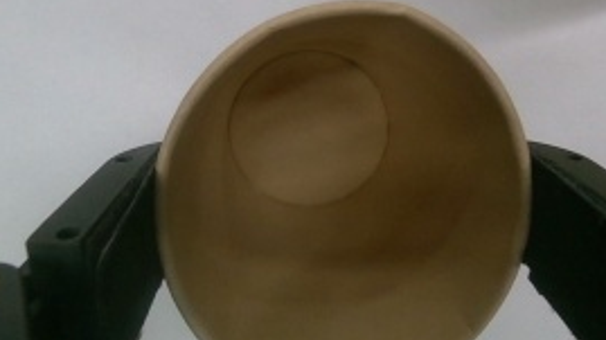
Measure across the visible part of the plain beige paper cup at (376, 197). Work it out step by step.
Actual size ≈ 6.4 cm
Edge pixels: (158, 197), (528, 197)
Size in pixels = 528 − 158 = 370 px
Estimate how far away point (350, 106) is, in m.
0.160
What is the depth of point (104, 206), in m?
0.070
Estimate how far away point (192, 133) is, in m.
0.093
